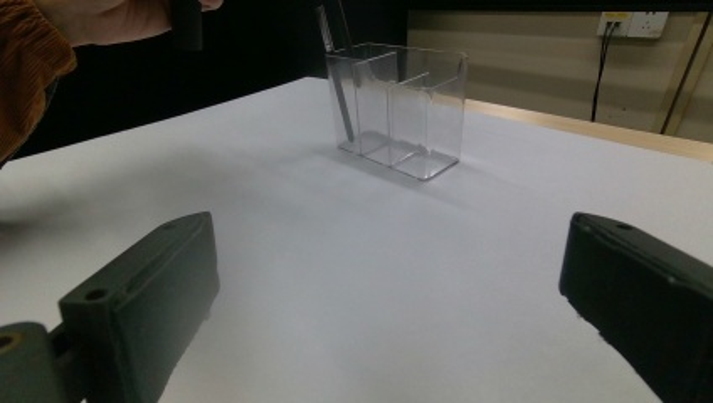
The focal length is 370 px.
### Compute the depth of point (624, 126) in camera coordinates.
The camera is 50 inches from point (624, 126).

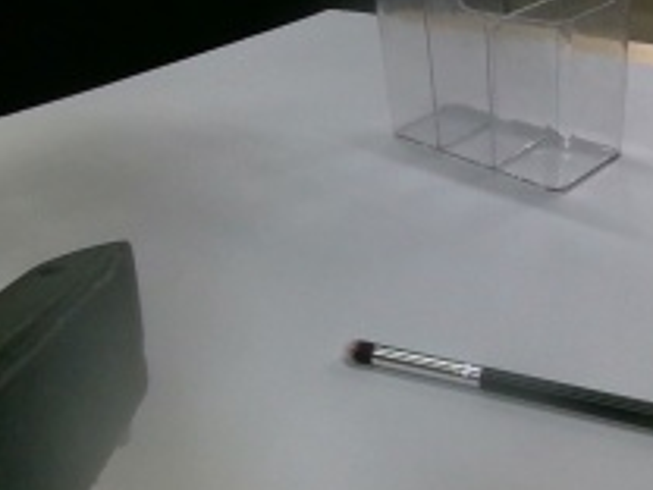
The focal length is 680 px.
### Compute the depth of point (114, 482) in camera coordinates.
The camera is 9 inches from point (114, 482).

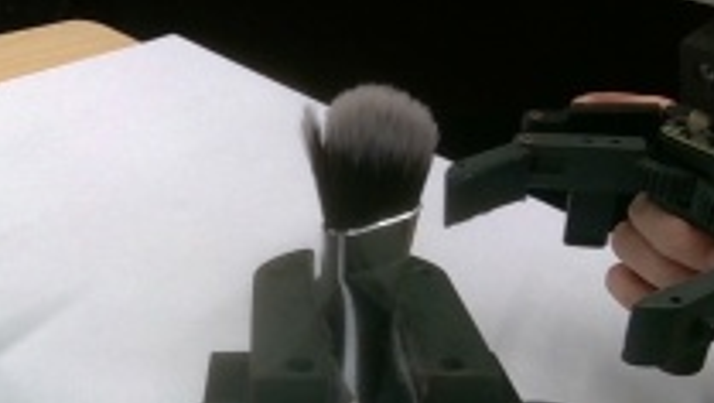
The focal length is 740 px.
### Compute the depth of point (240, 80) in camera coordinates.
The camera is 24 inches from point (240, 80).

